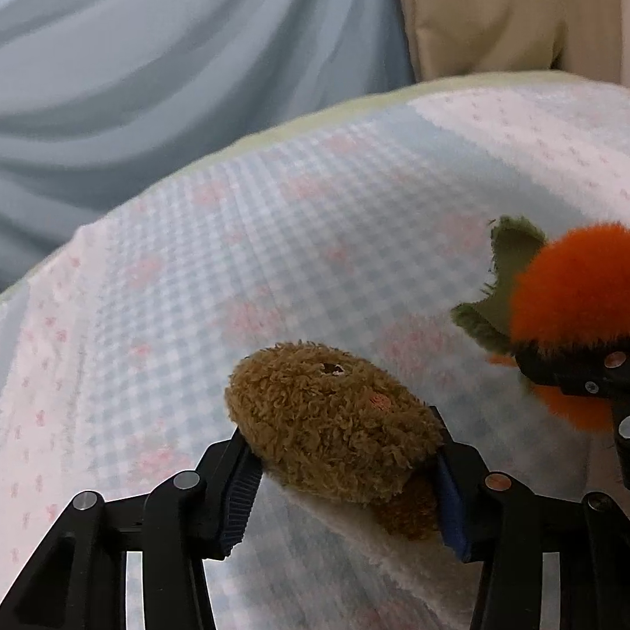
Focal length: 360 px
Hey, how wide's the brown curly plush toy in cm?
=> Approximately 4.5 centimeters
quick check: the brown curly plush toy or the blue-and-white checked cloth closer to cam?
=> The brown curly plush toy
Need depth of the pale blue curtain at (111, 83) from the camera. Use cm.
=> Approximately 40.3 centimeters
